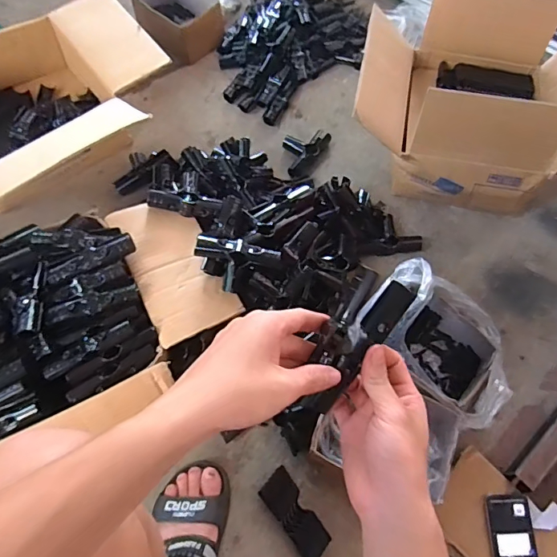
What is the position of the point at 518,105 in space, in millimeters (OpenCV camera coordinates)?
(424, -305, 770)

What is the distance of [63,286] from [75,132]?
0.967 feet

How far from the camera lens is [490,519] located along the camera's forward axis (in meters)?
0.697

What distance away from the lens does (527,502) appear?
705 mm

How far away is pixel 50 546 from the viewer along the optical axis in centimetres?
27.2

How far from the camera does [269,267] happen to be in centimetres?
71.6

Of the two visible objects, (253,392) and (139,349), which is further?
(139,349)

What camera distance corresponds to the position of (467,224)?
1.005 meters

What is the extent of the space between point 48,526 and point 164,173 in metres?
0.711

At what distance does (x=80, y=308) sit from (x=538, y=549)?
791 mm

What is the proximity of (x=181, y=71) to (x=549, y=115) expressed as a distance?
2.759ft

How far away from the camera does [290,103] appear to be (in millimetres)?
1101

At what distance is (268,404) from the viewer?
1.060 ft

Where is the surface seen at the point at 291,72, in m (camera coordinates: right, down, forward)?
(0.035, -0.496, 1.091)

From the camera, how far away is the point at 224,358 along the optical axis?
328mm

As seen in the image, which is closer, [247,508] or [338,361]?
[338,361]

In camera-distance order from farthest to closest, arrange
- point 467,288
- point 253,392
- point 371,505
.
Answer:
point 467,288 → point 371,505 → point 253,392

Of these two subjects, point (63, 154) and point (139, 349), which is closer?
point (139, 349)

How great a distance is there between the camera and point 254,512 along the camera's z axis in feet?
2.339

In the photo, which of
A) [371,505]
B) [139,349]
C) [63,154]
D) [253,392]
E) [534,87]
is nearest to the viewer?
[253,392]

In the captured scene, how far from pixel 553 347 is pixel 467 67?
2.155ft

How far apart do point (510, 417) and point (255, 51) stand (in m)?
0.986

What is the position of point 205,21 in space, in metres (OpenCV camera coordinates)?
(-0.178, -0.635, 1.133)
